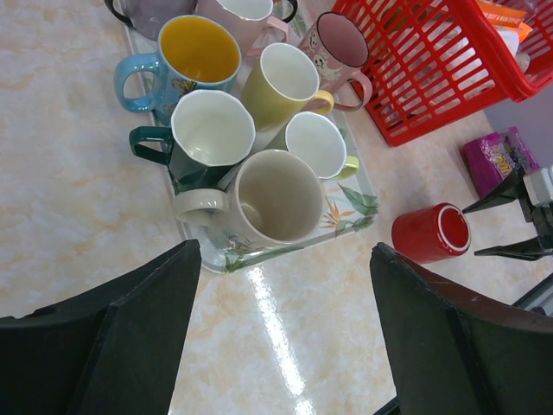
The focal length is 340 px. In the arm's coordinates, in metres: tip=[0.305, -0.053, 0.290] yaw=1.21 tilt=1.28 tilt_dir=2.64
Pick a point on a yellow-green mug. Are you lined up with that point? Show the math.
Yellow-green mug: pixel (281, 86)
Where the gripper would land if it went straight down: (182, 306)
Error right in the picture ≈ 0.076 m
Error up in the picture ≈ 0.262 m
Picture right, in the arm's axes = (cos(yaw), sin(yaw)) = (cos(1.21), sin(1.21)) = (0.353, 0.936)
Picture up, in the arm's axes = (-sin(yaw), cos(yaw)) = (-0.936, 0.353)
Move = error right · picture right + error up · picture up = 0.076 · (0.353, 0.936) + 0.262 · (-0.936, 0.353) = (-0.218, 0.164) m
Target = tip + move = (0.305, -0.053) + (-0.218, 0.164) = (0.087, 0.111) m
Distance to move = √((-0.218)² + 0.164²) = 0.273 m
Lined up (within 0.02 m)? 0.273 ≥ 0.02, so no
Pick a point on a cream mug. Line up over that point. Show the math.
Cream mug: pixel (270, 207)
Where the gripper would land if it went straight down: (182, 306)
Error right in the picture ≈ 0.081 m
Error up in the picture ≈ 0.114 m
Picture right, in the arm's axes = (cos(yaw), sin(yaw)) = (cos(1.21), sin(1.21)) = (0.353, 0.936)
Picture up, in the arm's axes = (-sin(yaw), cos(yaw)) = (-0.936, 0.353)
Move = error right · picture right + error up · picture up = 0.081 · (0.353, 0.936) + 0.114 · (-0.936, 0.353) = (-0.078, 0.116) m
Target = tip + move = (0.305, -0.053) + (-0.078, 0.116) = (0.227, 0.063) m
Distance to move = √((-0.078)² + 0.116²) = 0.140 m
Lined up already (within 0.02 m)? 0.140 ≥ 0.02, so no
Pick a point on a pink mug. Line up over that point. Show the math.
Pink mug: pixel (334, 43)
Where the gripper would land if it went straight down: (182, 306)
Error right in the picture ≈ 0.136 m
Error up in the picture ≈ 0.326 m
Picture right, in the arm's axes = (cos(yaw), sin(yaw)) = (cos(1.21), sin(1.21)) = (0.353, 0.936)
Picture up, in the arm's axes = (-sin(yaw), cos(yaw)) = (-0.936, 0.353)
Move = error right · picture right + error up · picture up = 0.136 · (0.353, 0.936) + 0.326 · (-0.936, 0.353) = (-0.257, 0.242) m
Target = tip + move = (0.305, -0.053) + (-0.257, 0.242) = (0.048, 0.189) m
Distance to move = √((-0.257)² + 0.242²) = 0.353 m
Lined up already (within 0.02 m)? 0.353 ≥ 0.02, so no
